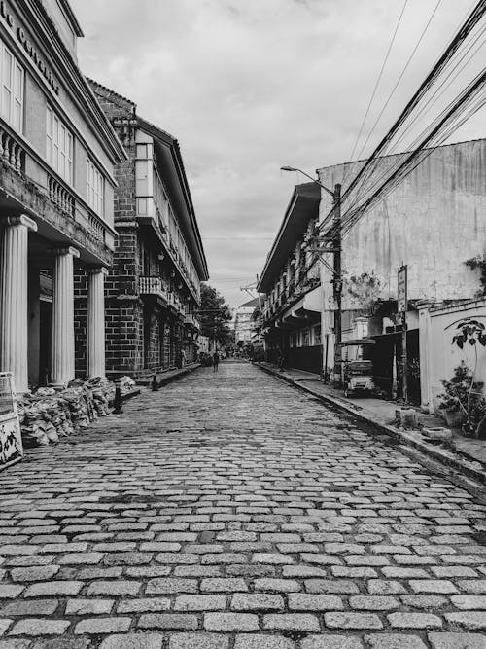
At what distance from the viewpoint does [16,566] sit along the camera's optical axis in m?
3.44

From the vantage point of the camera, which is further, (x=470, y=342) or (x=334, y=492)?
(x=470, y=342)

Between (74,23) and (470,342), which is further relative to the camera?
(74,23)

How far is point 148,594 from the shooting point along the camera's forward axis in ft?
9.93

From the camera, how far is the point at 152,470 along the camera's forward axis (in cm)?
625

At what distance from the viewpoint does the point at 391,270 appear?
2305 cm

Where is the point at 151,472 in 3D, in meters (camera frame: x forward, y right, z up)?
(6.15, -1.05, -1.70)

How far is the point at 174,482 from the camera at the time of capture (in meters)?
5.67

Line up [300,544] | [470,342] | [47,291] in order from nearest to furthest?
[300,544]
[470,342]
[47,291]

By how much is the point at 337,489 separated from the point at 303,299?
68.3ft

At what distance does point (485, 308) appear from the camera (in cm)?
866

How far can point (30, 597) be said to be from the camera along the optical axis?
301cm

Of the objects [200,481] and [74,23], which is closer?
[200,481]

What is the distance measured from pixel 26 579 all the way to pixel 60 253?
34.9 ft

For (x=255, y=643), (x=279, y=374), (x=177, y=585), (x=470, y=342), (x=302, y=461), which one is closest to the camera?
(x=255, y=643)

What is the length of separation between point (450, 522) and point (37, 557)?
319 centimetres

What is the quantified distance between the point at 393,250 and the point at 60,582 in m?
21.8

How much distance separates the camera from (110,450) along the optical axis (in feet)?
24.8

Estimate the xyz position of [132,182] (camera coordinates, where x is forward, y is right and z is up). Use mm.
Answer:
(22031, -4536, 5834)

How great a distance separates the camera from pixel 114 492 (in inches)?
207

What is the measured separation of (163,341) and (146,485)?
24562mm

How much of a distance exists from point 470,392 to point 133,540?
21.4 feet

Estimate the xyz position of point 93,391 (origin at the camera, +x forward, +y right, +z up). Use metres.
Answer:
(11.99, -3.34, -1.50)
